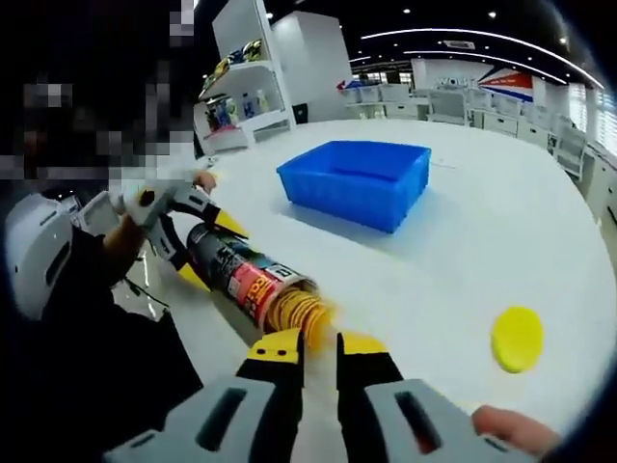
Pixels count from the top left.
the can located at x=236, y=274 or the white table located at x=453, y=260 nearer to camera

That would be the can.

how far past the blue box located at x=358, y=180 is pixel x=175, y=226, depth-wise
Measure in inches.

Pixel x=175, y=226 is 9.0 in farther back.

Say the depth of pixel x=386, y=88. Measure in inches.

It's 77.7 in away.

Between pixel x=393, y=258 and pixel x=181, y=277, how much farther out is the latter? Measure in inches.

Pixel x=181, y=277 sits 2.4 in further back.

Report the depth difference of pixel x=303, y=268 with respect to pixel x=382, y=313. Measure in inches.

2.8 in.

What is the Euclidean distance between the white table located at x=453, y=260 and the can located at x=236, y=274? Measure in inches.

approx 9.3 in

